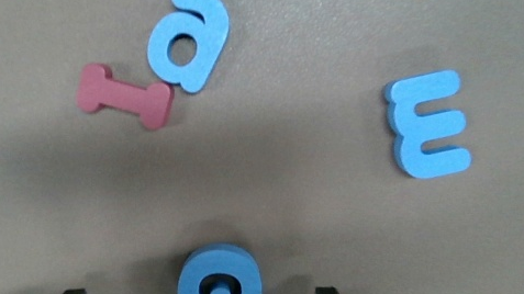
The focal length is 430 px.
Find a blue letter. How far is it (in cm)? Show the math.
Pixel: (414, 128)
Edge pixels: (393, 130), (465, 120)
Size in the image = sqrt((465 - 393)^2 + (130 - 120)^2) = 73 px
True size ≈ 2.5 cm
Depth = focal length * true size / size in the image = 430 * 2.5 / 73 = 14.7 cm
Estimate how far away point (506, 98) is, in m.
0.152
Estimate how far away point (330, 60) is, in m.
0.151
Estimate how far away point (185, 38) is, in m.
0.150
